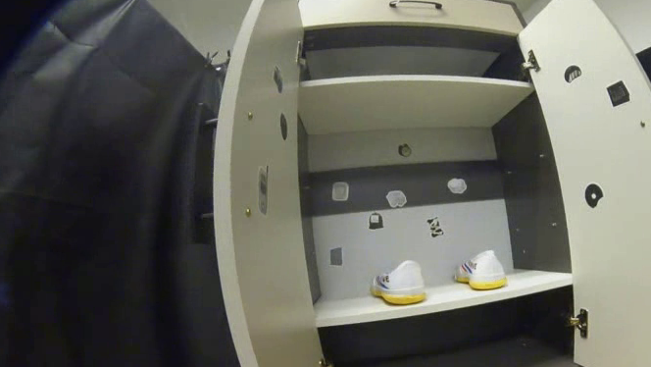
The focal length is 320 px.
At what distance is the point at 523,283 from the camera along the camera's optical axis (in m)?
0.427

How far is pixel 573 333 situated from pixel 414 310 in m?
0.315

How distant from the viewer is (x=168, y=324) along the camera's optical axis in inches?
26.28

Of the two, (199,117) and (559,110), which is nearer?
(559,110)

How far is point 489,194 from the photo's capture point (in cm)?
70.2

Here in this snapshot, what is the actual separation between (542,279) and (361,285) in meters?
0.395

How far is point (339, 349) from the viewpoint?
0.608 metres

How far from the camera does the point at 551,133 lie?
45.4 cm

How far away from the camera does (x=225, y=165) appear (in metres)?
0.224

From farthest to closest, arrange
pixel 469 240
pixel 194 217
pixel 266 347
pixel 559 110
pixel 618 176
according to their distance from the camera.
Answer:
1. pixel 194 217
2. pixel 469 240
3. pixel 559 110
4. pixel 618 176
5. pixel 266 347

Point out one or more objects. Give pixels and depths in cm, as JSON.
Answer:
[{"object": "shelf", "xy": [442, 303], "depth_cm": 40.5}, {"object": "cabinet", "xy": [408, 11], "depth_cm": 56.4}]

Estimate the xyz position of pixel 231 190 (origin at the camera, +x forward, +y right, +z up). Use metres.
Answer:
(0.221, -0.069, -0.003)

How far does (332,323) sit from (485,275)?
0.863ft

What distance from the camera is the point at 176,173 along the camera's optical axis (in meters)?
0.899

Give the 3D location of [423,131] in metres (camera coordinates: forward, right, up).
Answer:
(0.745, 0.233, 0.154)

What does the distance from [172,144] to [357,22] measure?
0.642 metres

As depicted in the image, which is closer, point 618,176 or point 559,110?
point 618,176

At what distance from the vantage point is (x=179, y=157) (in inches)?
36.40
